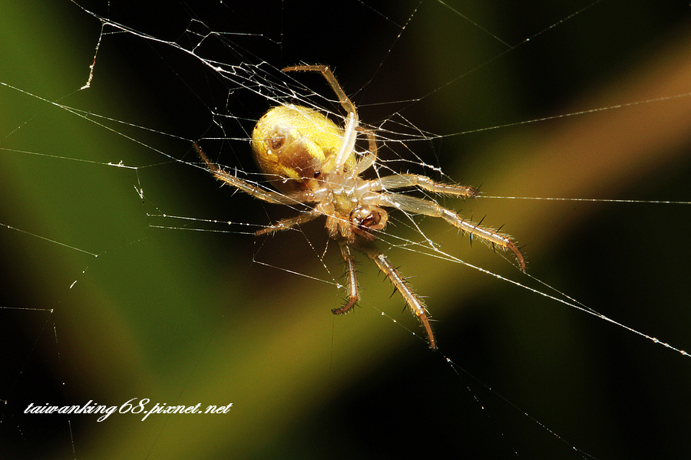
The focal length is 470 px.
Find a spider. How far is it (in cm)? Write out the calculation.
Pixel: (343, 189)
Edge pixels: (256, 125), (523, 270)
Apparent span = sqrt((523 - 256)^2 + (270 - 125)^2) = 304 px
Actual span ≈ 1.2 cm
Depth = focal length * actual span / apparent span = 470 * 1.2 / 304 = 1.9 cm
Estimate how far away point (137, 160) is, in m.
0.017
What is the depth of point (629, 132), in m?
0.019
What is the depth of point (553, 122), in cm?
2.0
